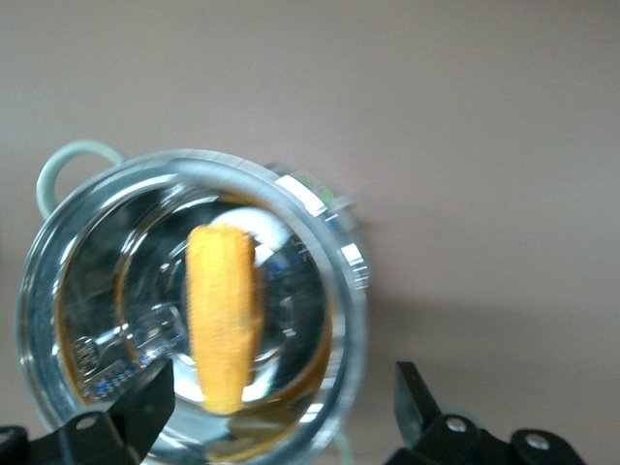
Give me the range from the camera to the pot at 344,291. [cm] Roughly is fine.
roughly 23 cm
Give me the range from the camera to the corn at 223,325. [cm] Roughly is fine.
roughly 28 cm
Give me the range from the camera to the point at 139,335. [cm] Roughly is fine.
roughly 33 cm
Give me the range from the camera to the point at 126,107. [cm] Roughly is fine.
roughly 39 cm
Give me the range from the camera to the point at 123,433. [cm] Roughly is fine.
roughly 11 cm
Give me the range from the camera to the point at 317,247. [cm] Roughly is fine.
roughly 23 cm
